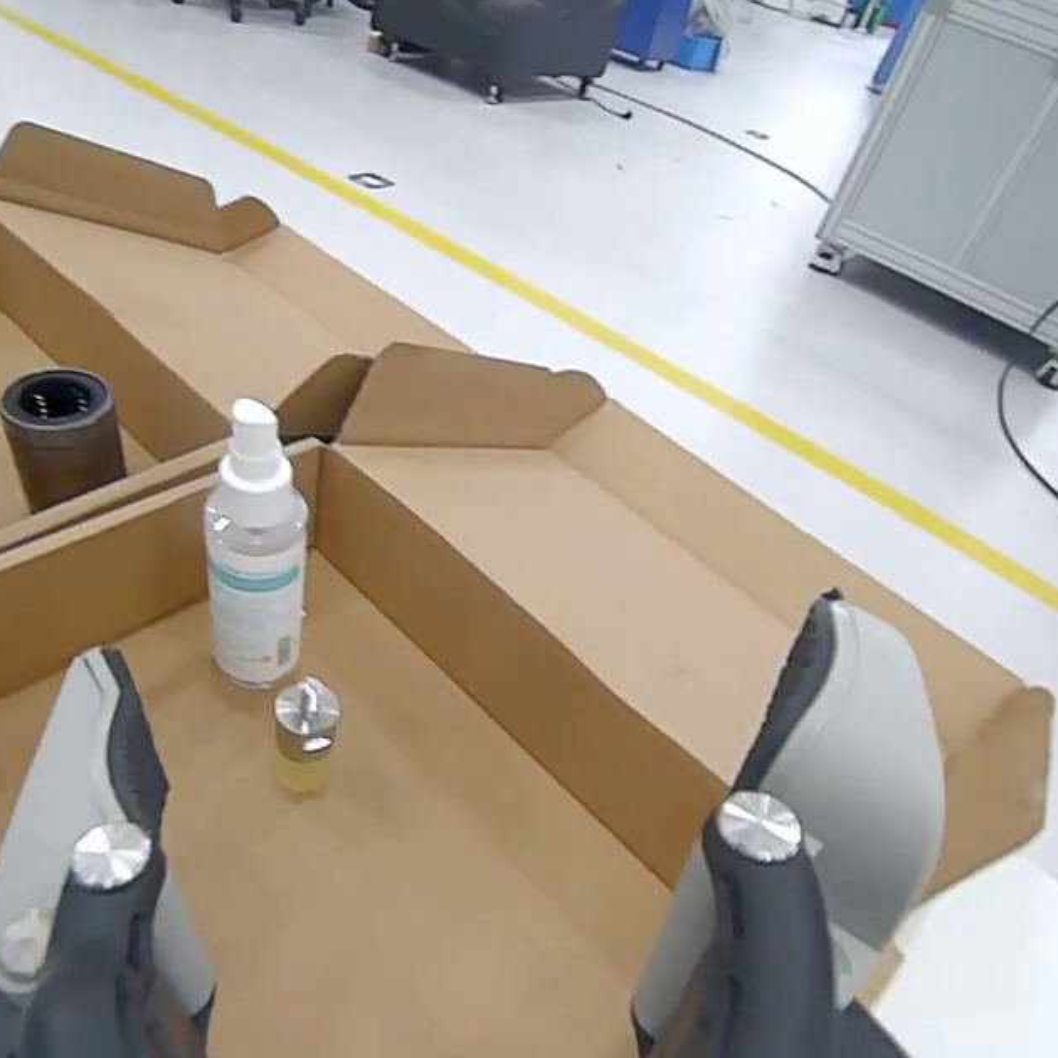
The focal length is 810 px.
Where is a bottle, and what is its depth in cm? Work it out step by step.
Position in the image: (254, 574)
Endpoints: (204, 544), (306, 544)
Apparent size = 306 − 204 = 102 px
Physical size ≈ 3.9 cm
Distance from the camera = focal length × physical size / apparent size = 810 × 3.9 / 102 = 31.0 cm
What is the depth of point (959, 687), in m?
0.455
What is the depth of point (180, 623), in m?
0.393
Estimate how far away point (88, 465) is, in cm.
38.7
